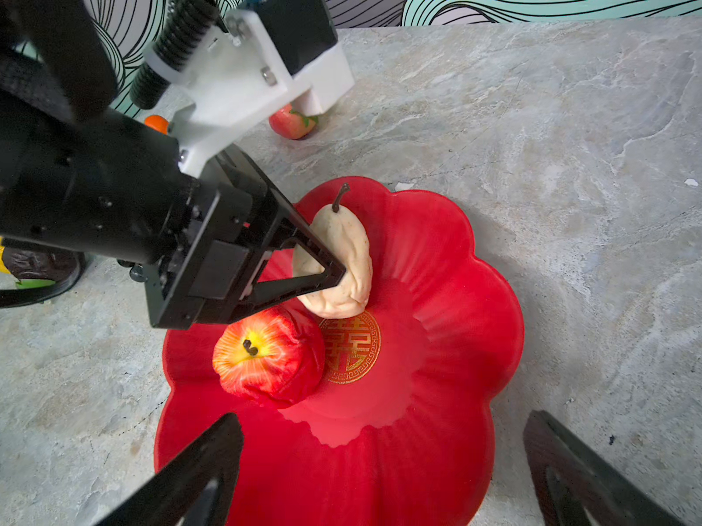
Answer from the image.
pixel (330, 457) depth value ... 20.5 cm.
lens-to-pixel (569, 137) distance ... 29.1 cm.
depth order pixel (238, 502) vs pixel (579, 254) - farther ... Pixel (579, 254).
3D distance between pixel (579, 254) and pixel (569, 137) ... 14.2 cm.
